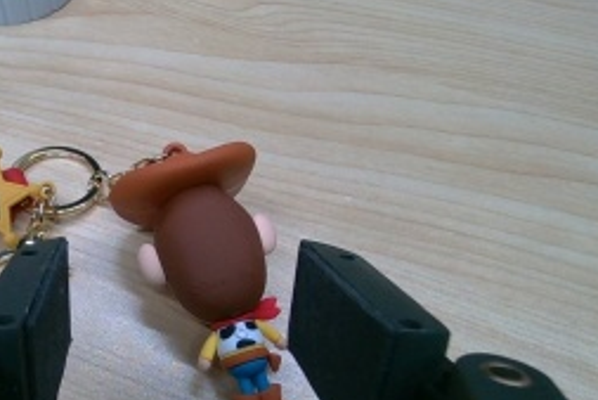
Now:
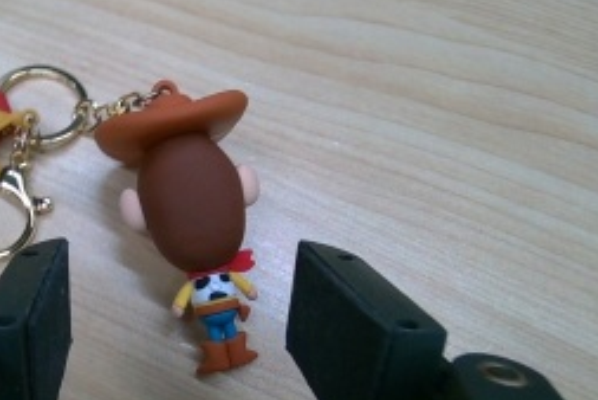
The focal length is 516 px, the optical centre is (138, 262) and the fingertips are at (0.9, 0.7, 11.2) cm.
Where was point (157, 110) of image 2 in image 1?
[167, 163]
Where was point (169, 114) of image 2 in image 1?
[179, 165]
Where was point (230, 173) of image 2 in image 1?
[245, 221]
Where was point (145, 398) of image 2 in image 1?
out of view
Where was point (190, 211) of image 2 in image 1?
[208, 257]
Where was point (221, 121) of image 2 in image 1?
[231, 174]
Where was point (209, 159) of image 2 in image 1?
[223, 208]
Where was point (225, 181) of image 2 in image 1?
[241, 228]
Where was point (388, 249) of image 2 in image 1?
[418, 294]
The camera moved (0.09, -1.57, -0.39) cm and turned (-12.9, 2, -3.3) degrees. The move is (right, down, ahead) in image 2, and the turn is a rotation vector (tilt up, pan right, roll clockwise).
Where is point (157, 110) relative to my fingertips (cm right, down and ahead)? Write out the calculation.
Same point in image 1: (167, 163)
Lens distortion: small
Without the rotation = (167, 163) rotated by (12.9, -2, 3.3) degrees = (160, 37)
Disparity in y = 37 − 110 = -73 px
Pixels from centre = 37 − 262 = -225 px
Depth = (focal length × move down − pixels from centre × move ahead) / disparity = (516 × (-1.57) − (-225) × (-0.39)) / (-73) = (-810.12 − 87.75) / (-73) = -897.87 / (-73) = 12.3 cm
Right of the camera = (x − centre x) × depth / focal length = (157 − 138) × 12.3 / 516 = 0.5 cm
Down from the camera = (y − centre y) × depth / focal length = (110 − 262) × 12.3 / 516 = -3.6 cm
Offset = (right, down, depth) − fingertips = (0.5, -3.6, 12.3) − (0.9, 0.7, 11.2) = (-0.4, -4.3, 1.1) cm
Is that point where the fingertips would close? no
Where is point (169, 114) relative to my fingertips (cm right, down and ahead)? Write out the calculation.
Same point in image 1: (179, 165)
Lens distortion: small
Without the rotation = (179, 165) rotated by (12.9, -2, 3.3) degrees = (173, 40)
Disparity in y = 40 − 114 = -74 px
Pixels from centre = 40 − 262 = -222 px
Depth = (focal length × move down − pixels from centre × move ahead) / disparity = (516 × (-1.57) − (-222) × (-0.39)) / (-74) = (-810.12 − 86.58) / (-74) = -896.7 / (-74) = 12.1 cm
Right of the camera = (x − centre x) × depth / focal length = (169 − 138) × 12.1 / 516 = 0.7 cm
Down from the camera = (y − centre y) × depth / focal length = (114 − 262) × 12.1 / 516 = -3.5 cm
Offset = (right, down, depth) − fingertips = (0.7, -3.5, 12.1) − (0.9, 0.7, 11.2) = (-0.2, -4.2, 0.9) cm
Is that point where the fingertips would close? no
